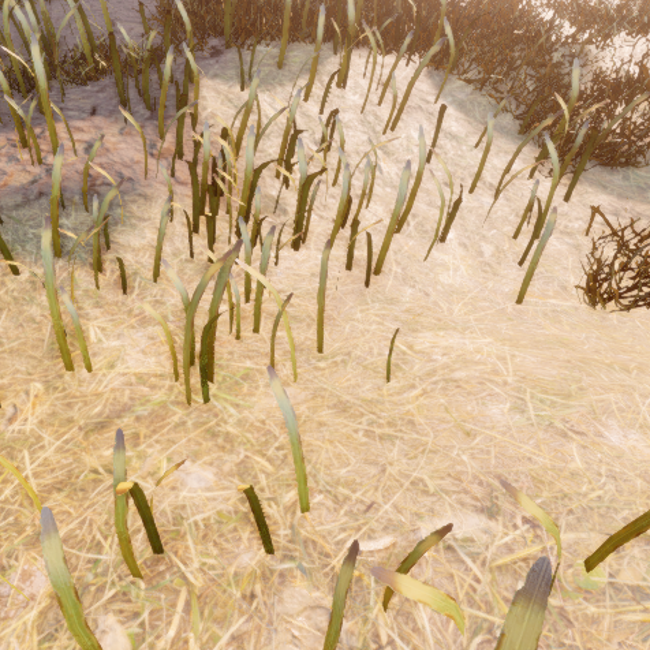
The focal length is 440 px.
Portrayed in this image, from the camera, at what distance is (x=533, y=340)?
12.2 feet

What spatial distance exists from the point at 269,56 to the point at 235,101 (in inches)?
49.7

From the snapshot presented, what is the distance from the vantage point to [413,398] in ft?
9.50

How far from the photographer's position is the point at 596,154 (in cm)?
614

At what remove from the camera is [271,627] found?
1666 millimetres

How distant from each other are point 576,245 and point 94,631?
18.7ft

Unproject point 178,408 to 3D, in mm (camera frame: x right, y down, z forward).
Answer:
(-992, 571, 2812)

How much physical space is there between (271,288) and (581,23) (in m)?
7.72

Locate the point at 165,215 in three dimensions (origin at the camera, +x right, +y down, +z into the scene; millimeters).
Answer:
(-1377, -929, 3714)

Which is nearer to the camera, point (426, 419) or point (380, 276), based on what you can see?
point (426, 419)

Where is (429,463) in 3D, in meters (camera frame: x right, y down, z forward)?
(0.55, 0.75, 2.36)

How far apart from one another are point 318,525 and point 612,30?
849cm

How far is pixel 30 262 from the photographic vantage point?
3.71m

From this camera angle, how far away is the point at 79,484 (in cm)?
216

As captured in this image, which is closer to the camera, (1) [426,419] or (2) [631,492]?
(2) [631,492]

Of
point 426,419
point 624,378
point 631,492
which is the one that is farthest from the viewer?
point 624,378

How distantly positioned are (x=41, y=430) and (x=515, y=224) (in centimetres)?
535

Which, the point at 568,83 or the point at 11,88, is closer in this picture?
the point at 11,88

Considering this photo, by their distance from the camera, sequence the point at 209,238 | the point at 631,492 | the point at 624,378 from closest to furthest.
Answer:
the point at 631,492 < the point at 624,378 < the point at 209,238

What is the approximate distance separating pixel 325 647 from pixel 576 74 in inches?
257

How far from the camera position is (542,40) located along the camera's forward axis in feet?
21.5

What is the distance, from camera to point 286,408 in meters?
1.94

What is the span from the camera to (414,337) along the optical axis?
3.65 meters
